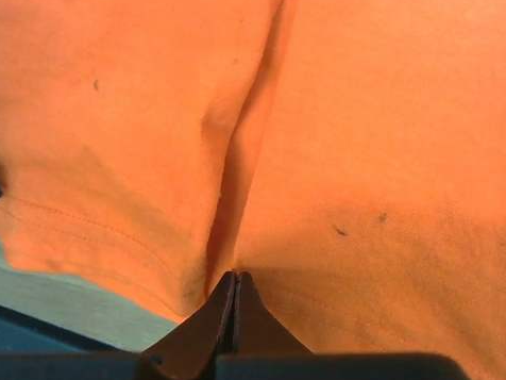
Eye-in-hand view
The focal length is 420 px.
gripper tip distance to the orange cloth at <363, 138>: 65 mm
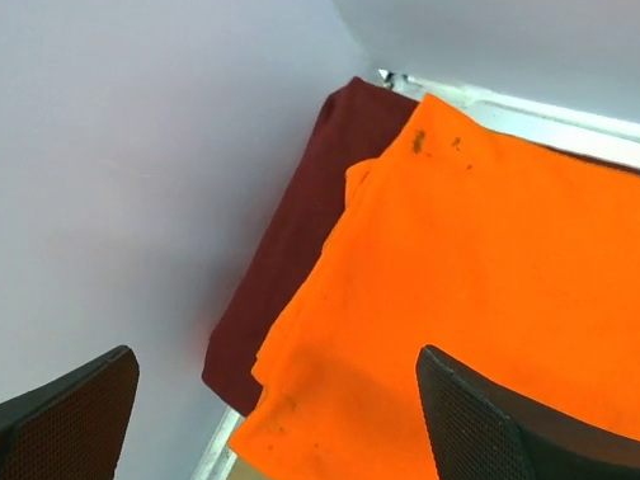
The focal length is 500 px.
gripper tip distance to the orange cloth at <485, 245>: 176 mm
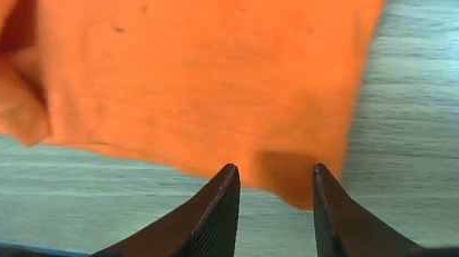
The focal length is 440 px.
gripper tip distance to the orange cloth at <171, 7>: 70 mm
